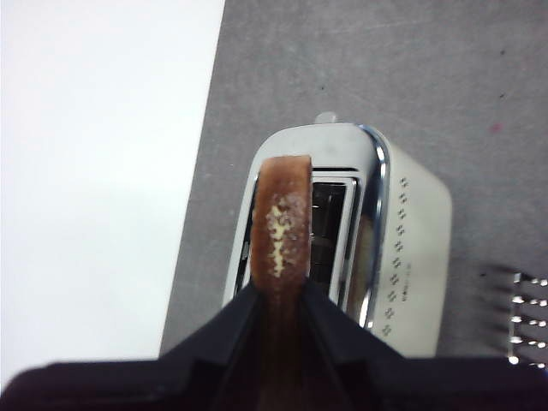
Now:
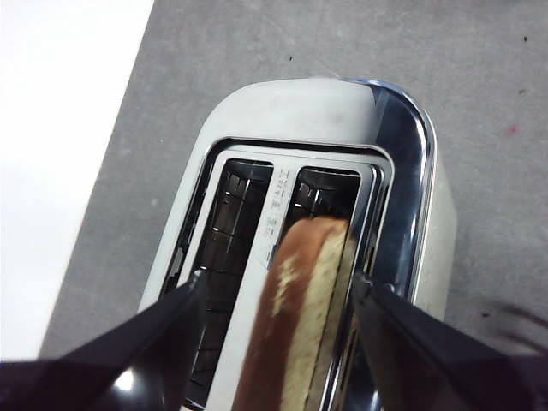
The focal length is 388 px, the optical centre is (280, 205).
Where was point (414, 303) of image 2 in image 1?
[383, 261]
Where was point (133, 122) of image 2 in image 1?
[210, 152]
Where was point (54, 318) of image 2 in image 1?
[169, 306]
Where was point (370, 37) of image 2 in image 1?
[382, 63]
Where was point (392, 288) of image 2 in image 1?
[367, 253]
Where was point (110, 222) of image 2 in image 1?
[202, 231]
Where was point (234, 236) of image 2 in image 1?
hidden
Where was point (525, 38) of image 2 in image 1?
[502, 52]
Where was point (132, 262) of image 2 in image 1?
[220, 259]
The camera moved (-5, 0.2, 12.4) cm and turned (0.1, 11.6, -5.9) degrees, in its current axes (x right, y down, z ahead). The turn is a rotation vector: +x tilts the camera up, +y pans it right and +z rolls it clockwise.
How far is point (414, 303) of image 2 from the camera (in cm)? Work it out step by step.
Match in image 1: (383, 261)
Lens distortion: small
Without the rotation = (383, 261) rotated by (-0.1, -11.6, 5.9) degrees = (296, 266)
Shift in x = 296 - 414 = -118 px
Pixels from centre = 296 - 280 = 16 px
Depth = (focal length × move right - pixels from centre × move ahead) / shift = (388 × (-5) - 16 × 12.4) / (-118) = (-1940 - 198.4) / (-118) = -2138.4 / (-118) = 18.1 cm
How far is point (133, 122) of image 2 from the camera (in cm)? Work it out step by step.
Match in image 1: (210, 152)
Lens distortion: small
Without the rotation = (210, 152) rotated by (-0.1, -11.6, 5.9) degrees = (131, 138)
Shift in y = 138 - 122 = 16 px
Pixels from centre = 138 - 205 = -67 px
Depth = (focal length × move down - pixels from centre × move ahead) / shift = (388 × 0.2 - (-67) × 12.4) / 16 = (77.6 - (-830.8)) / 16 = 908.4 / 16 = 56.8 cm
